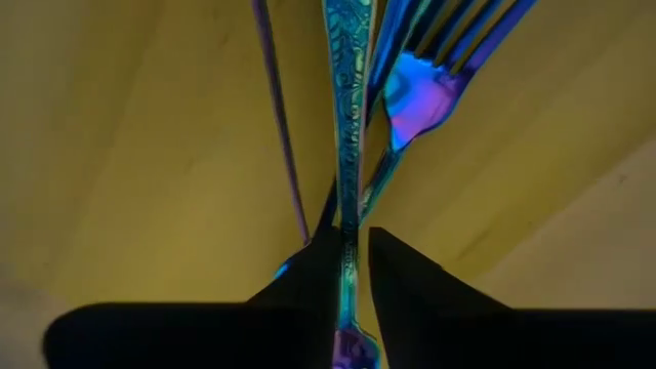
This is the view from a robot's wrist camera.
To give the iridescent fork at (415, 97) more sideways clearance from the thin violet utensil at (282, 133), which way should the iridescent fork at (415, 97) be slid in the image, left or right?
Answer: right
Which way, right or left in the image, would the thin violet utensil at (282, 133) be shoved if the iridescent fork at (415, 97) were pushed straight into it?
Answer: left
